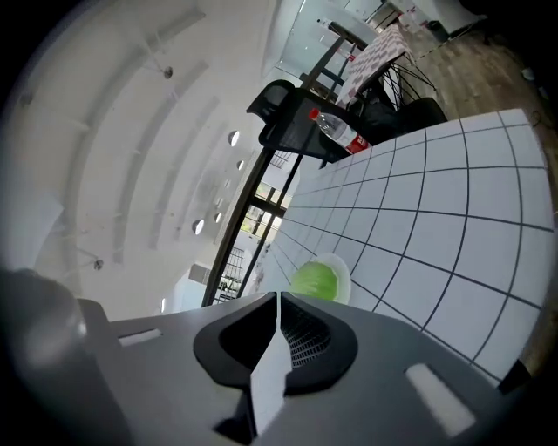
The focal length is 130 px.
> Range to the surface at [296, 254] in cm? Answer in a sentence.
The estimated depth of the surface at [296, 254] from the camera is 42.9 centimetres.
> How far apart, point to point, are the surface at [343, 275] and the surface at [225, 245] in cm? Answer in a sentence.
A straight line from the surface at [343, 275] to the surface at [225, 245] would be 69.6 centimetres long.
> Is the surface at [246, 230] nearer the camera than the surface at [358, 246] is? Write 1 for yes and 0 for no.
0
> Is the surface at [343, 275] nearer to the point the photo was taken from than the surface at [225, 245]? Write 1 for yes and 0 for no.
1
> Work out how far the surface at [351, 208] is from the camera's viewpoint. In cm, please. Answer in a sentence.
The range from the camera to the surface at [351, 208] is 27.1 centimetres.
> depth of the surface at [232, 155]
In cm, please. Answer in a sentence.
The z-distance from the camera to the surface at [232, 155] is 528.1 centimetres.
> How far is the surface at [246, 230] to the surface at [358, 246] in cm? Answer in a sentence.
The direct distance between the surface at [246, 230] and the surface at [358, 246] works out to 724.2 centimetres.
